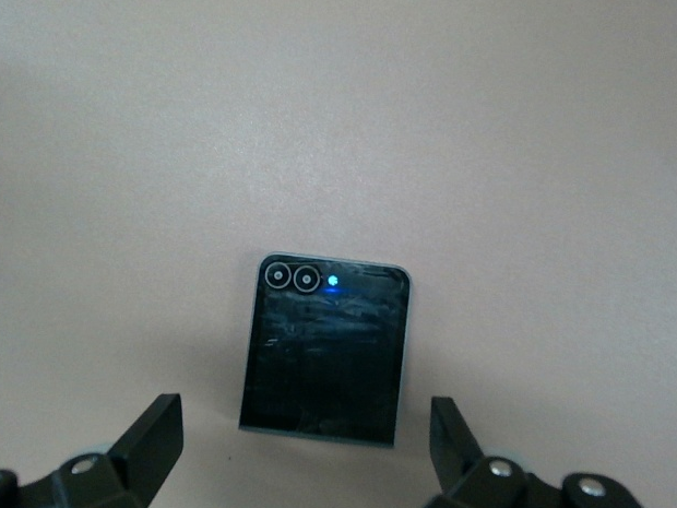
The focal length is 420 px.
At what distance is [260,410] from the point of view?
0.19 m

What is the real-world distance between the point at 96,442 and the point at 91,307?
66mm

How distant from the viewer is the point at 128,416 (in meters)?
0.20

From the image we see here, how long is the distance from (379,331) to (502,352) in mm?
63

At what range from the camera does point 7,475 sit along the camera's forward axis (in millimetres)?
145

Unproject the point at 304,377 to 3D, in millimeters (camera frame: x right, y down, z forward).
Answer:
(-16, 56, 191)

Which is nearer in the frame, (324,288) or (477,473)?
(477,473)

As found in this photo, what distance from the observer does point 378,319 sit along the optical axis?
193 millimetres

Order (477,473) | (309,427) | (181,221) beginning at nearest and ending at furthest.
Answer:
(477,473)
(309,427)
(181,221)

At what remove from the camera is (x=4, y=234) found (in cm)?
21.1

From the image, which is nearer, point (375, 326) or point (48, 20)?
point (375, 326)

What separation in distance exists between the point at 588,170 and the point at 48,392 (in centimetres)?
28.7

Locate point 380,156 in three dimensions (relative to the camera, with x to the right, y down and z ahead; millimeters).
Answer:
(21, -48, 209)

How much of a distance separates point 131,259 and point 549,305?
206mm

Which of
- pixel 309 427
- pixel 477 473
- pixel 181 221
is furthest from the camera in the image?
pixel 181 221

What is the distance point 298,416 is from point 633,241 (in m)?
0.18

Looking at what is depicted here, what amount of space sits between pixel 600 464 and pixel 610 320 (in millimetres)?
69

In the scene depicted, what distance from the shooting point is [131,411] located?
20.5cm

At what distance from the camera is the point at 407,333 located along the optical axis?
20.4cm

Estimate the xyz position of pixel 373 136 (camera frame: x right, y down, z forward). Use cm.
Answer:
(1.8, -5.9, 21.0)

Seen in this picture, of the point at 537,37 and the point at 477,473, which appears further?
the point at 537,37

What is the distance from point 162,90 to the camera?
213 mm

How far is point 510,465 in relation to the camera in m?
0.10
